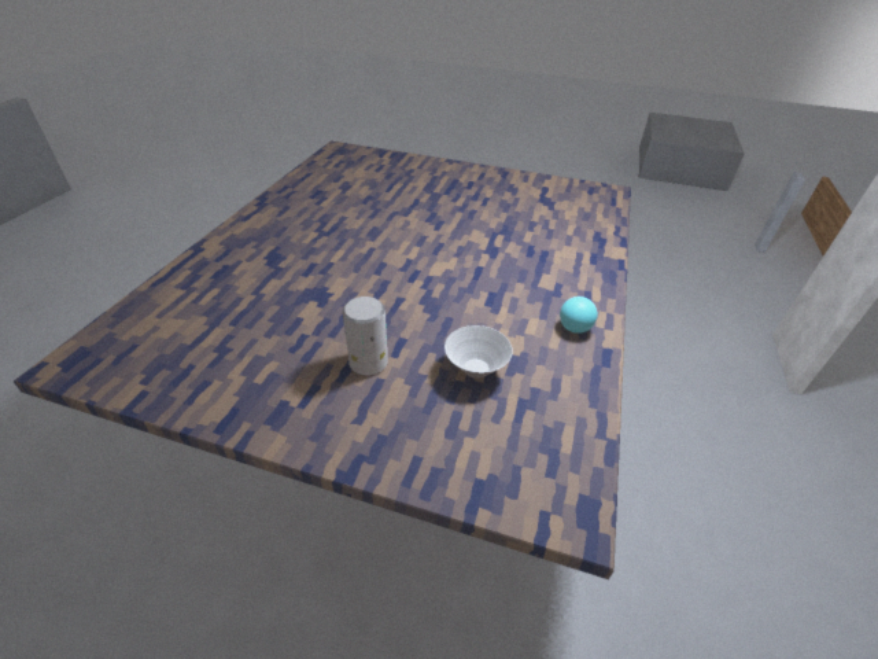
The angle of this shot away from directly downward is 48 degrees.
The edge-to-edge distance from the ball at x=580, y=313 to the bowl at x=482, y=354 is 13.7 centimeters.
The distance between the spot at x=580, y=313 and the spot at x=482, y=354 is 19.4 centimeters.
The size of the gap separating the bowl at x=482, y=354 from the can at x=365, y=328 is 9.6 centimeters.
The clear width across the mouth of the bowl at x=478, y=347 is 10.9 centimeters.
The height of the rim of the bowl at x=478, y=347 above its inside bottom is 4.8 centimeters.
